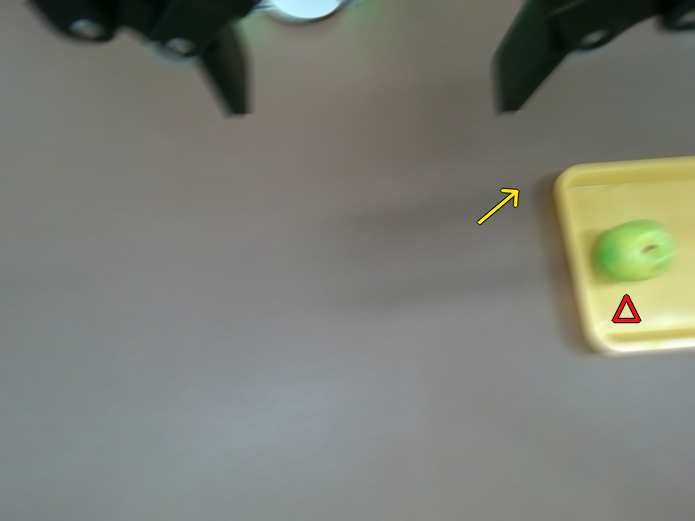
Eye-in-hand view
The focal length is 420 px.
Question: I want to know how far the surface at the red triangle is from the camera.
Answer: Approximately 56.7cm.

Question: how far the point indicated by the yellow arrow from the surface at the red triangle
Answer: About 21.7cm apart.

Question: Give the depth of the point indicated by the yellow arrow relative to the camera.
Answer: The depth is 61.3cm.

